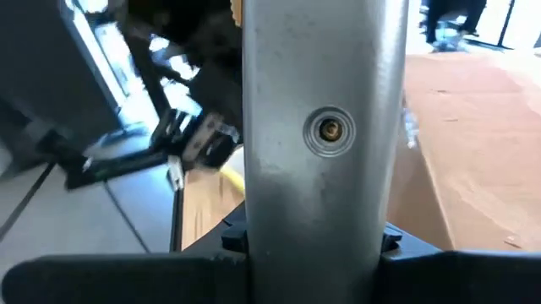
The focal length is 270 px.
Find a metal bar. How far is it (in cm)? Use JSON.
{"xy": [325, 46], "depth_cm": 5.1}
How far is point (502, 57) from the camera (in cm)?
34.1
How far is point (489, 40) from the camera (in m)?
3.037
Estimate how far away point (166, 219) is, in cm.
51.3
